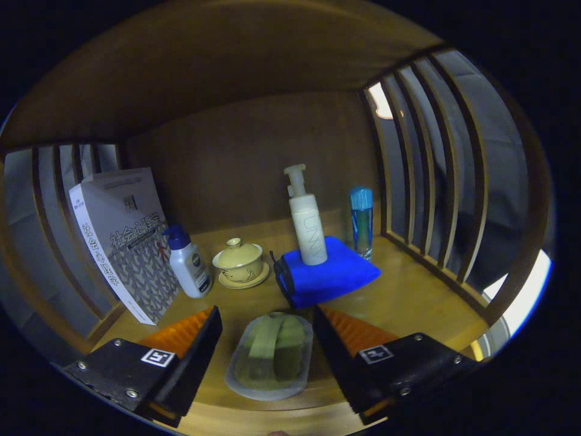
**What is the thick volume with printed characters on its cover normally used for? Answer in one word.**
Reading

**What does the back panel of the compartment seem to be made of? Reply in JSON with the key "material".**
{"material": "wood"}

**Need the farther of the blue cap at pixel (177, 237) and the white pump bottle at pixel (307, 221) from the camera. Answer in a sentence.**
Of the blue cap at pixel (177, 237) and the white pump bottle at pixel (307, 221), the one sitting further away is the white pump bottle.

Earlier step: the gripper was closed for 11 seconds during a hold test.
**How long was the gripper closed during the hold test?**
The gripper was closed for 11 seconds.

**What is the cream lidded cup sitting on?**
A matching saucer

